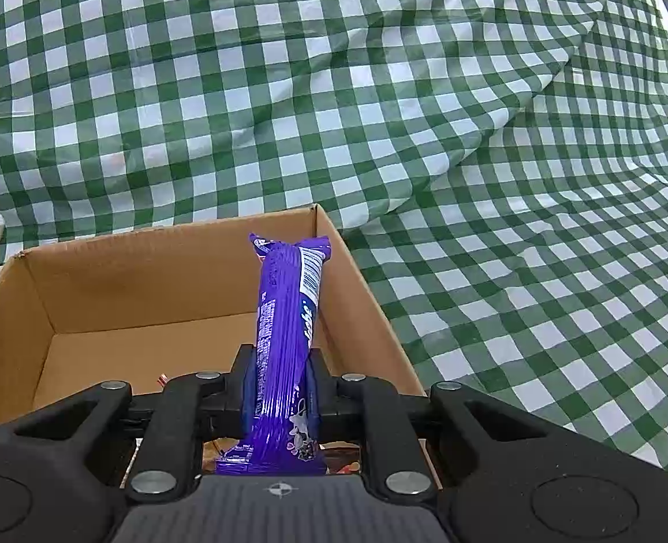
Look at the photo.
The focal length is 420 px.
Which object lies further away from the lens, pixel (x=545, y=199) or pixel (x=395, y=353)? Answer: pixel (x=545, y=199)
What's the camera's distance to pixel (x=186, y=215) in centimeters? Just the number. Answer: 54.6
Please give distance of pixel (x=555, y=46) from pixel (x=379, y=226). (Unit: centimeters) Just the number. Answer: 48.0
